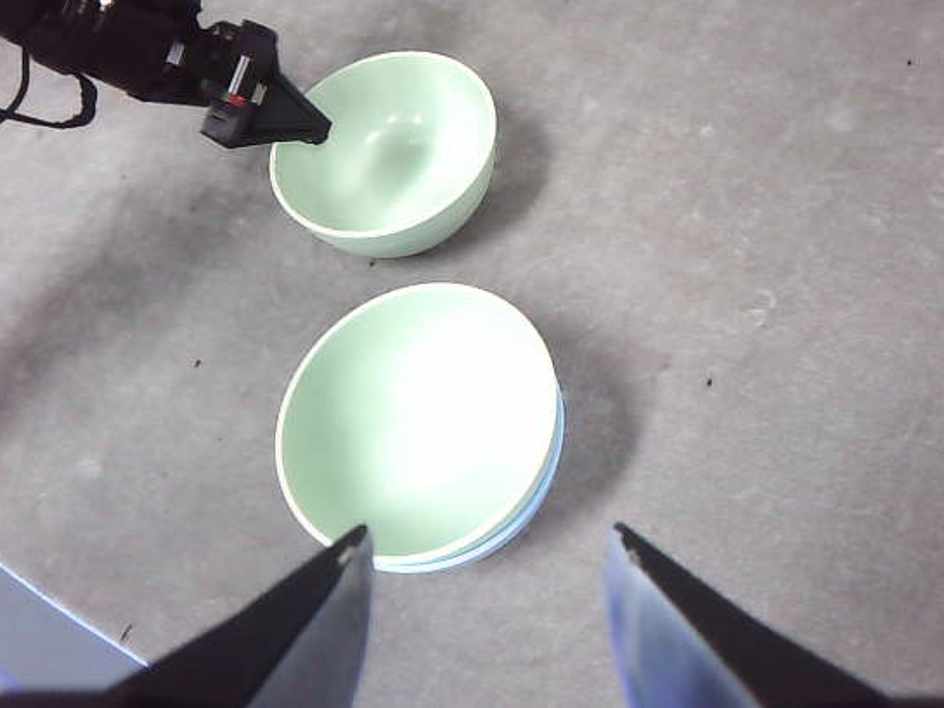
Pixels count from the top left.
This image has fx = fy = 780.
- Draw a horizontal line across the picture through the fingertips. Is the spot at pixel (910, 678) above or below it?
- below
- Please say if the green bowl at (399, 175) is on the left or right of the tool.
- left
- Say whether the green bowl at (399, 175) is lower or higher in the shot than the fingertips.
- higher
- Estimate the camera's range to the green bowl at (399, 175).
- 0.507 m
